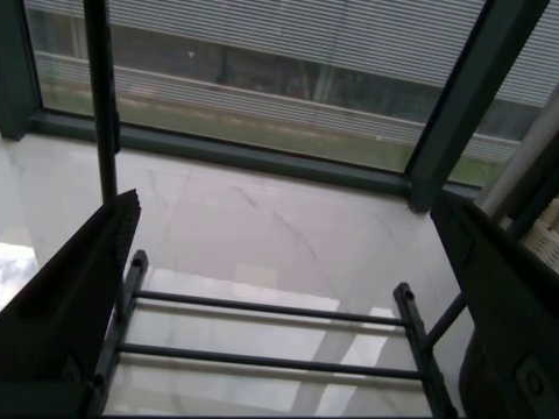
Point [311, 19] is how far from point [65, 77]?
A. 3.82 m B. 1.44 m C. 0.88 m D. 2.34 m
C. 0.88 m
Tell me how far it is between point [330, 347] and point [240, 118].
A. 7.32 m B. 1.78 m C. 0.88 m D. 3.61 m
C. 0.88 m
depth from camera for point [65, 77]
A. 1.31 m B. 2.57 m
A. 1.31 m
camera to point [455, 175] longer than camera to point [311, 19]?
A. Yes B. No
A. Yes
